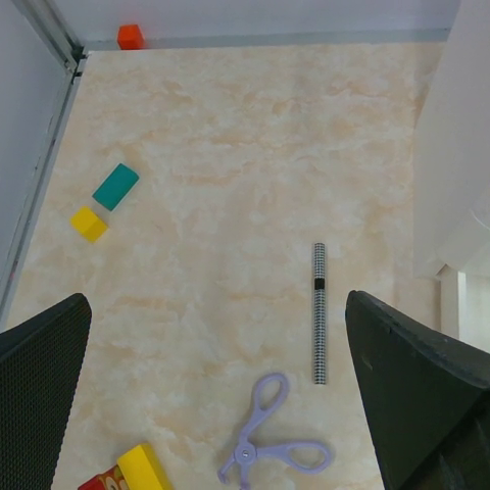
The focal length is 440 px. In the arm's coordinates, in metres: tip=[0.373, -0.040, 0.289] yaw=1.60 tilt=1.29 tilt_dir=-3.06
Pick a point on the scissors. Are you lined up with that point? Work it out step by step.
Scissors: at (247, 453)
Spot straight below the gripper: (272, 387)
Offset right in the image ≈ -0.023 m
Offset up in the image ≈ -0.053 m
Image right, in the arm's axes = (cos(yaw), sin(yaw)) = (cos(1.60), sin(1.60)) = (-0.029, 1.000)
Image up, in the arm's axes = (-sin(yaw), cos(yaw)) = (-1.000, -0.029)
Move = offset right · image right + offset up · image up = -0.023 · (-0.029, 1.000) + (-0.053) · (-1.000, -0.029) = (0.054, -0.021) m
New position = tip + move = (0.373, -0.040) + (0.054, -0.021) = (0.427, -0.061) m
Length of the move = √(0.054² + (-0.021)²) = 0.058 m
Lined up (within 0.02 m)? 0.058 ≥ 0.02, so no
